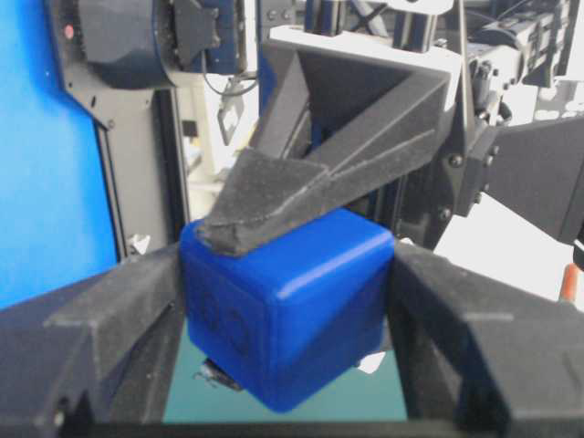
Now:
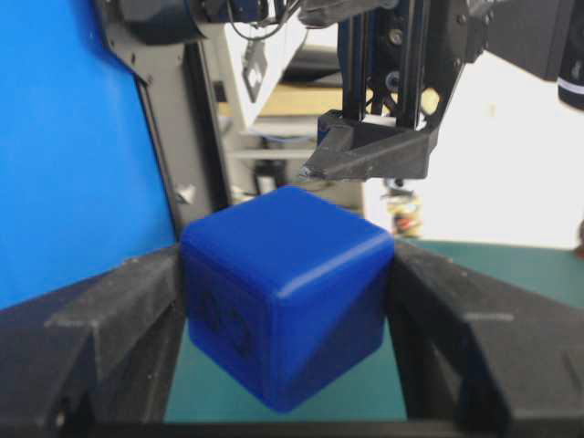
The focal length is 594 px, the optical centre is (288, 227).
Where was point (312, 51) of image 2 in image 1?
hidden
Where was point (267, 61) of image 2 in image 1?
[245, 104]
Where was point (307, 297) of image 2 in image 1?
moved
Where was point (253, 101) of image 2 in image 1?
[225, 144]
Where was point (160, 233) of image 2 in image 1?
hidden
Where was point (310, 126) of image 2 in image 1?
hidden
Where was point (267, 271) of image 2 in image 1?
moved
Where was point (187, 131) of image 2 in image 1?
[149, 179]
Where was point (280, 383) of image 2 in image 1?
moved
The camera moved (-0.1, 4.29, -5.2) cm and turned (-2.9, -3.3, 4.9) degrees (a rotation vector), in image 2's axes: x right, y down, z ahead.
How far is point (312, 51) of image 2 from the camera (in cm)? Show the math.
In image 1: hidden, so can't triangulate
Estimated depth ≈ 220.3 cm
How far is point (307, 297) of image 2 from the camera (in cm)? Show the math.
In image 1: it moved, so can't triangulate
Estimated depth ≈ 12.9 cm
